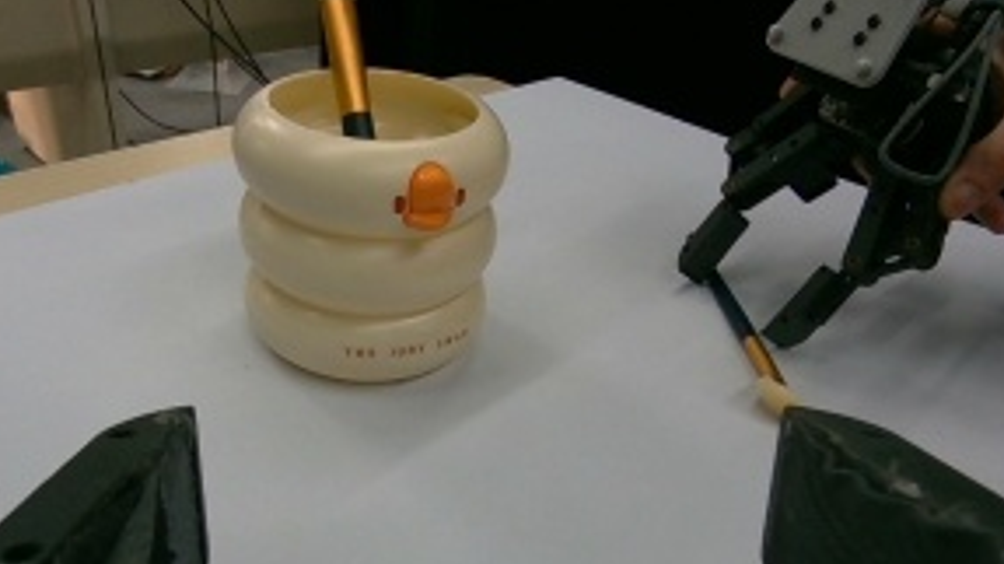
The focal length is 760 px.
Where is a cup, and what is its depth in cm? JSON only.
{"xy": [369, 211], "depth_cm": 25.5}
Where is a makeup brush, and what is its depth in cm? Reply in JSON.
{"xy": [351, 89], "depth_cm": 29.9}
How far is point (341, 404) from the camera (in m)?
0.302
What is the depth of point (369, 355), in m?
0.293
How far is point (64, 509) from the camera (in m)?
0.074
